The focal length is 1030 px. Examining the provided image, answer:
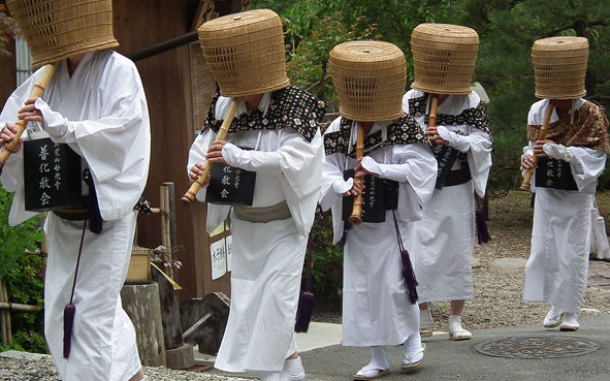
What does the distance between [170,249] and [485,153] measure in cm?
276

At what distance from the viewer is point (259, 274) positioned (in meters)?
6.42

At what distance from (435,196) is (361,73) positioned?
2.02m

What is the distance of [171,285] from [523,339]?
299 centimetres

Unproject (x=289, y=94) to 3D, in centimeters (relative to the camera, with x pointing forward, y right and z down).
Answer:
(656, -10, -61)

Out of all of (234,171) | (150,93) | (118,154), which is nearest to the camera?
(118,154)

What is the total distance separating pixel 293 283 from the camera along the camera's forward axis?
640 centimetres

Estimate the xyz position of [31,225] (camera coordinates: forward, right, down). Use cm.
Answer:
(716, -190, 24)

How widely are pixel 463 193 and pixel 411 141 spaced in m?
1.69

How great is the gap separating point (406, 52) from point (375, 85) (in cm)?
991

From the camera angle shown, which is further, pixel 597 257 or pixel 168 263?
pixel 597 257

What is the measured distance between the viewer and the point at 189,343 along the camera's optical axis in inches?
343

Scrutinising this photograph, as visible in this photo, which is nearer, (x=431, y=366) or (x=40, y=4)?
(x=40, y=4)

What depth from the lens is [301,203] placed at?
21.0ft

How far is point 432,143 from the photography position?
8.54 meters

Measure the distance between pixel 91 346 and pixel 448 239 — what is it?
4598mm

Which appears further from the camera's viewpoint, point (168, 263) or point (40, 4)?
point (168, 263)

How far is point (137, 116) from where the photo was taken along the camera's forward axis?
503 centimetres

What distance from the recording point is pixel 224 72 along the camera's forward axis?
254 inches

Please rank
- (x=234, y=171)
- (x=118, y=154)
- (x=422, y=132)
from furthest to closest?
(x=422, y=132), (x=234, y=171), (x=118, y=154)

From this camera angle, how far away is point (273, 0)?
20663 millimetres

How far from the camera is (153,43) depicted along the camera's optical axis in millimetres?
9410

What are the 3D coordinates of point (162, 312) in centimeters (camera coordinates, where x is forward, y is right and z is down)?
(799, -111, 95)
